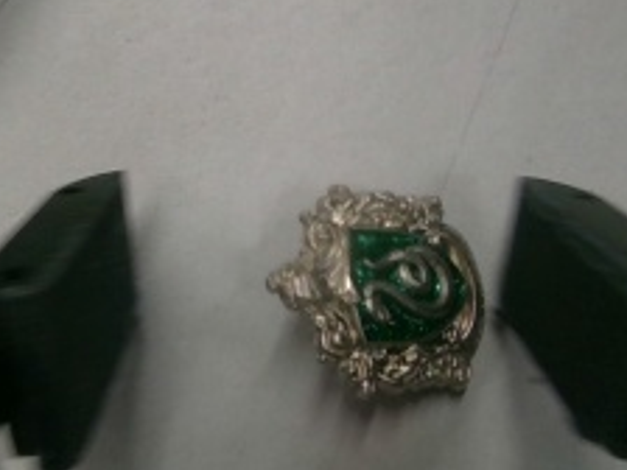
[request] Which of the surface at (432, 26) and the surface at (435, 247) is at the greater distance from the camera?
[reply] surface at (432, 26)
[request] Estimate how far from the lens the small silver crest badge located at (396, 297) is. Use mm. Just the number.
[reply] 96
[request] Please report the distance between the lens and the surface at (281, 239). Use mm. Just the number.
[reply] 109
[request] Find the distance between the surface at (387, 379) and the camera. Use mm. Just the number.
[reply] 93
[request] From the camera, how far is the surface at (202, 418)? Use mm. Just the number.
[reply] 97
[request] Along the viewing direction, how far away is the surface at (26, 74)? Use mm. Just the number.
[reply] 112
[request] Could you estimate how far the surface at (356, 278) is from the camera? Use mm. Just the number.
[reply] 95
